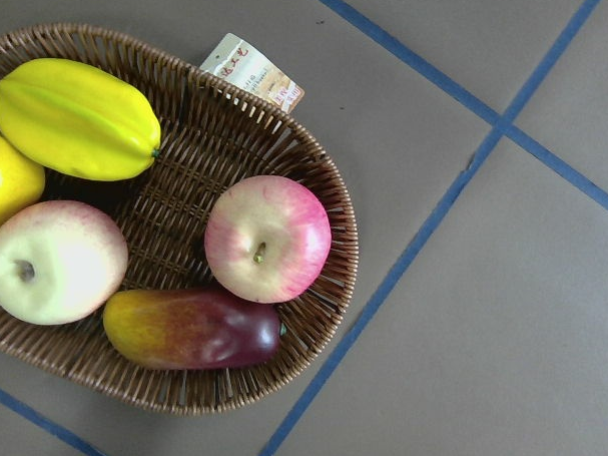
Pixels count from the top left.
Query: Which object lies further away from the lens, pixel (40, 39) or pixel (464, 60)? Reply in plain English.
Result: Pixel (464, 60), it's more distant.
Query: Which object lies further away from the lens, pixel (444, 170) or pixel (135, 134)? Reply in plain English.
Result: Pixel (444, 170), it's more distant.
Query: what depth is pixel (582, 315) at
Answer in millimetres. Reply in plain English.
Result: Around 374 mm.
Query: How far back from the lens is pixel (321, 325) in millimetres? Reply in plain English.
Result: Pixel (321, 325) sits about 328 mm away.
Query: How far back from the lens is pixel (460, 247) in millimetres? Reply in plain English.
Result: Maybe 364 mm.
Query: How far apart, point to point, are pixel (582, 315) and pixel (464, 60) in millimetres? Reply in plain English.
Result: Just about 223 mm.
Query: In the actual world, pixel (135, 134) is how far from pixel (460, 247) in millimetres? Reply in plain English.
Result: Roughly 251 mm.
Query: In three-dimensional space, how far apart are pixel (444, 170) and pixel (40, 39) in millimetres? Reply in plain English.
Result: It comes to 294 mm.
